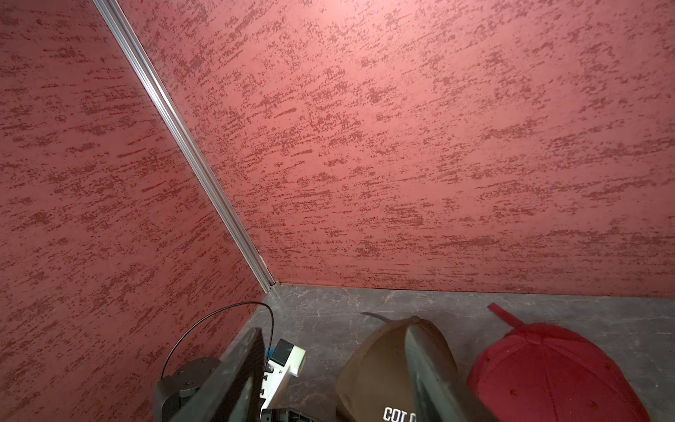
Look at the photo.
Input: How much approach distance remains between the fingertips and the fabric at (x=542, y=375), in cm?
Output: 10.3 centimeters
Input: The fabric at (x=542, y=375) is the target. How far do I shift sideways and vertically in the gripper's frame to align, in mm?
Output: Right: 235 millimeters and down: 196 millimeters
